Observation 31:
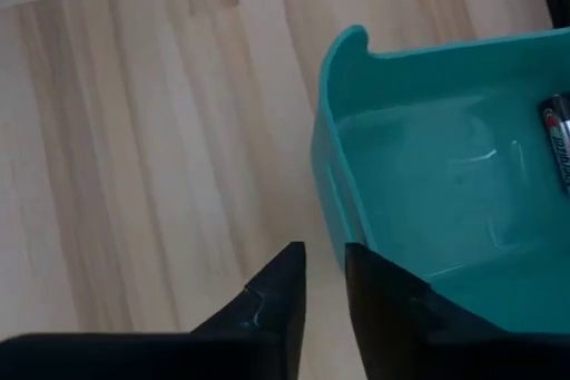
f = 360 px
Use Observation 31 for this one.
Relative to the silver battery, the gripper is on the left.
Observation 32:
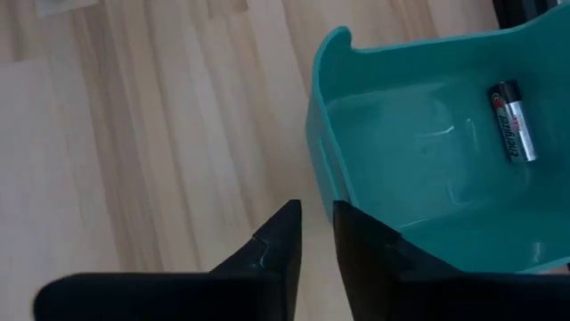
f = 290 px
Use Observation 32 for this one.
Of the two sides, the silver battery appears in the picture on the right.
